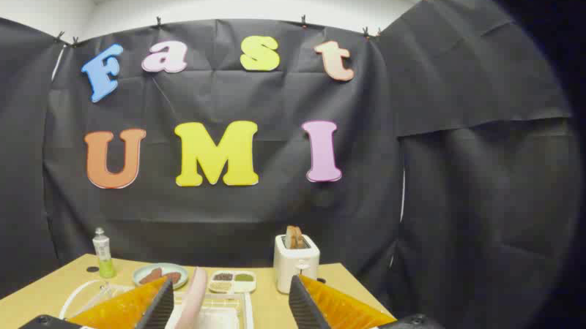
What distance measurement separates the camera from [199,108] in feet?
3.127

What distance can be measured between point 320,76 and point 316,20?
0.484 m

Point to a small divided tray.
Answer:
[234, 281]

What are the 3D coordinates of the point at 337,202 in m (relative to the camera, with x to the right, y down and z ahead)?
(0.209, 0.196, 1.066)

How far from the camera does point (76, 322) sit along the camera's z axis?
0.040 meters

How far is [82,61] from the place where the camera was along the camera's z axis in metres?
0.774

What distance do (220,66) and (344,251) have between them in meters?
1.165

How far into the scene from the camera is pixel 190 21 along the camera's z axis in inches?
38.38

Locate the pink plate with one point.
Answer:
(192, 311)

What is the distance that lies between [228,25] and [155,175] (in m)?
0.978

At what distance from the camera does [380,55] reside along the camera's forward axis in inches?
46.06

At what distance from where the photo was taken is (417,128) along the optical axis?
100.7 cm

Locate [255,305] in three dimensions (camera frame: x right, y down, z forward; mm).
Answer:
(-81, 444, 537)

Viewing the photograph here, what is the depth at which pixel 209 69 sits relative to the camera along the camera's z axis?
98.2 cm

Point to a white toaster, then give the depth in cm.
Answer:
(291,259), 63.2 cm

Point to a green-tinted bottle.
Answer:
[102,254]

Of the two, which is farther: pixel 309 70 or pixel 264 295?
pixel 309 70

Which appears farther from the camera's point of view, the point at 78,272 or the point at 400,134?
the point at 400,134

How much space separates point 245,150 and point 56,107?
1034 mm

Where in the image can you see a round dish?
(160, 275)

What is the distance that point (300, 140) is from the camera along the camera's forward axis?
41.55 inches
